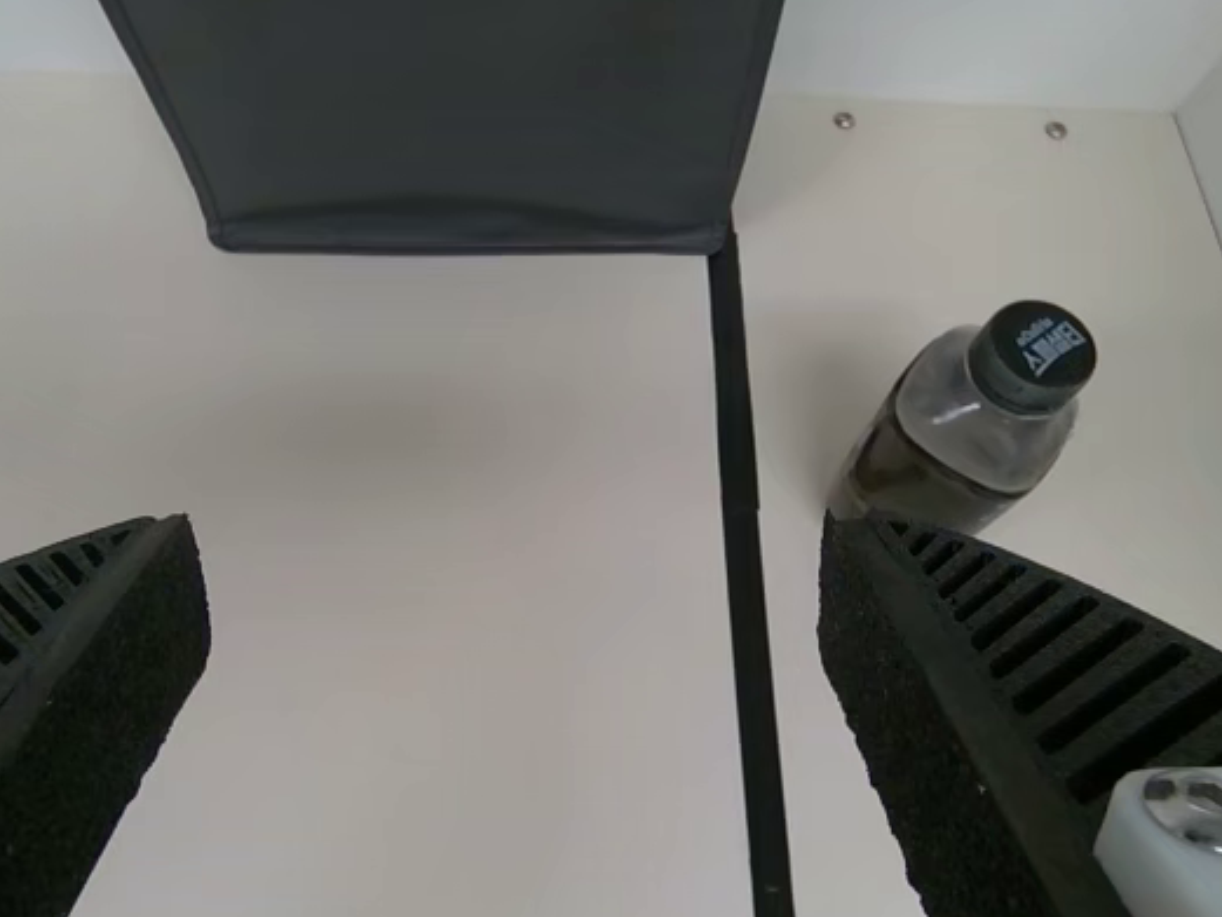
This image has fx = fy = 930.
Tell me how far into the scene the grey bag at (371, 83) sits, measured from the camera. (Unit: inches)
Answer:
16.4 inches, roughly.
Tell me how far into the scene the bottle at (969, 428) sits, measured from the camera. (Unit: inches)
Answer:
13.6 inches, roughly.
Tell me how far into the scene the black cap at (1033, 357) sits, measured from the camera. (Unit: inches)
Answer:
12.7 inches, roughly.
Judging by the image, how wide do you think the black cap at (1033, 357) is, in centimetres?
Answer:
That'd be about 4.1 centimetres.
